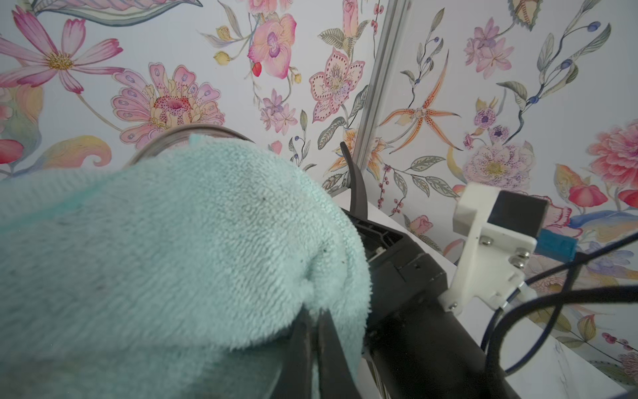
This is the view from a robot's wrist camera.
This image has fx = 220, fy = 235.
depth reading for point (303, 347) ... 72 millimetres
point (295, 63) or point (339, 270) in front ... Point (339, 270)
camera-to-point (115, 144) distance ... 318 millimetres
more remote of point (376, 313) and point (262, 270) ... Point (376, 313)
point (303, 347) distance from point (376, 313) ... 55 millimetres
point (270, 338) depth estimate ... 80 millimetres
